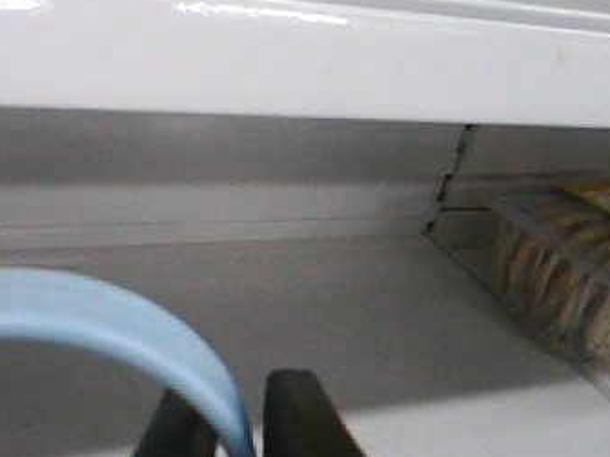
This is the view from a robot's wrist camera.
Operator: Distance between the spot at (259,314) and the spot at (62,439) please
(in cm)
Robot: About 19.0 cm
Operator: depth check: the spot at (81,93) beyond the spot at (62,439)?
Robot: No
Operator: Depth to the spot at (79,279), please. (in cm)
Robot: About 10.8 cm
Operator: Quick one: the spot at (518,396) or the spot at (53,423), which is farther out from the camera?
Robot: The spot at (518,396)
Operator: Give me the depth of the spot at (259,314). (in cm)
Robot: About 63.1 cm
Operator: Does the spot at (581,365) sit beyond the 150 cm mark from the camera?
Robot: No
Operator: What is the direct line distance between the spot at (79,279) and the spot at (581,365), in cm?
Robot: About 63.7 cm
